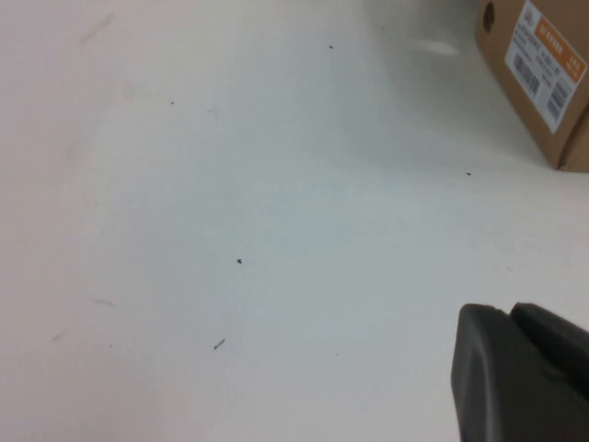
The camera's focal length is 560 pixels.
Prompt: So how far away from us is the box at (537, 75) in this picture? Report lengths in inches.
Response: 15.4 inches.

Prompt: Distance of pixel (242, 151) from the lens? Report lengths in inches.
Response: 13.7 inches.

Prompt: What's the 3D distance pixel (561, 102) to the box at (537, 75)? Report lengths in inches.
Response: 1.7 inches.

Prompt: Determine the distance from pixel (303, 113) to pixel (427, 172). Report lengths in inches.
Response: 3.8 inches.

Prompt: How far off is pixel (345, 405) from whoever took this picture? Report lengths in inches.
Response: 8.9 inches.

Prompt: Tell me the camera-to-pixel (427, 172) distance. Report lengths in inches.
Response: 13.9 inches.

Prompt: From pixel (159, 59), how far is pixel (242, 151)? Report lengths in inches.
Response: 5.0 inches.

